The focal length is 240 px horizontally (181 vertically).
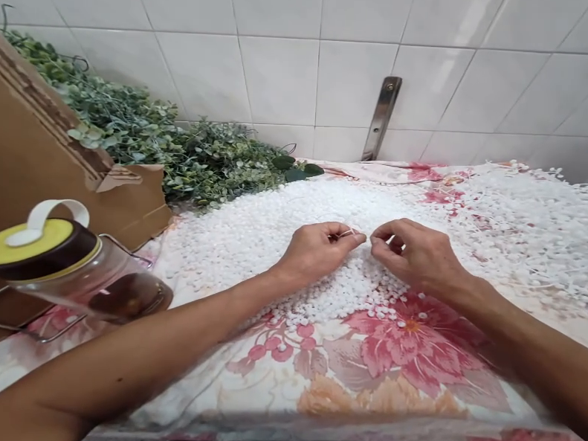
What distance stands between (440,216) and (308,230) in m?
0.30

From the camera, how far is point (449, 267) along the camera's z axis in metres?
0.25

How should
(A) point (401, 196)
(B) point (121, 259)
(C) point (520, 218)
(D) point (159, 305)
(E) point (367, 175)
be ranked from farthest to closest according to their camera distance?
(E) point (367, 175) → (A) point (401, 196) → (C) point (520, 218) → (D) point (159, 305) → (B) point (121, 259)

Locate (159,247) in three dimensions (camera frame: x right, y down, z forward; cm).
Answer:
(-21.8, 5.7, 41.7)

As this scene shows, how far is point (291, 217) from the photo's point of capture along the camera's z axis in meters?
0.41

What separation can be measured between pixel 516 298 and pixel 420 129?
0.50 meters

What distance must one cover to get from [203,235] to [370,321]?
300 millimetres

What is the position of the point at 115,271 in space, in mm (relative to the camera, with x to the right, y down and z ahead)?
(-175, 66, 257)

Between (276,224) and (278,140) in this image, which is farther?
(278,140)

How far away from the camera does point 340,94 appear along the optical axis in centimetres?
49.5

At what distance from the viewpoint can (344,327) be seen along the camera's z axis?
0.30 m

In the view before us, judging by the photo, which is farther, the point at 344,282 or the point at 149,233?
the point at 149,233

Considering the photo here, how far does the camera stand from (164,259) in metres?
0.40

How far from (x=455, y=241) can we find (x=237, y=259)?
37.1 cm

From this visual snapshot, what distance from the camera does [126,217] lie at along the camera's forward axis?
14.53 inches

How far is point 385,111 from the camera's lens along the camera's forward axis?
20.20 inches

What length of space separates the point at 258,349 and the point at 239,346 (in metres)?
0.02

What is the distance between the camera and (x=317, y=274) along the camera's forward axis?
266mm

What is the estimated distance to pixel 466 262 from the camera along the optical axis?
1.187 ft

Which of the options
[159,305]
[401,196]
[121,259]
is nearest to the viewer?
[121,259]

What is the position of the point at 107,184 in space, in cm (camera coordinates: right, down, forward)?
(-22.9, -6.0, 31.9)

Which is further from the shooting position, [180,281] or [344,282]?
[180,281]

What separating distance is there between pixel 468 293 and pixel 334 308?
0.506 ft
